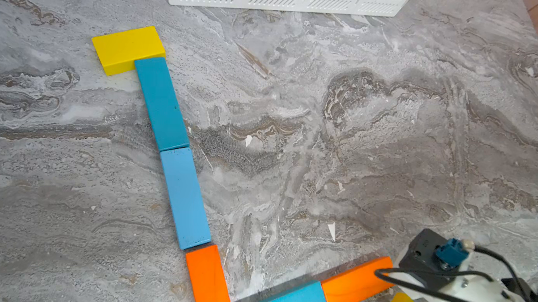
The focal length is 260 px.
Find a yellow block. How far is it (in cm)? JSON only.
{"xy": [123, 48], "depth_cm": 24.8}
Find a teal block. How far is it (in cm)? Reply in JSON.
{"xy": [164, 114], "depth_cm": 24.6}
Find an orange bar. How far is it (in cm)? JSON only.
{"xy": [203, 259], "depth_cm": 23.1}
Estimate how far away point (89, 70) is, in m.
0.251
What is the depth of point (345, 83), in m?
0.334
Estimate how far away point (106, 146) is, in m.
0.241
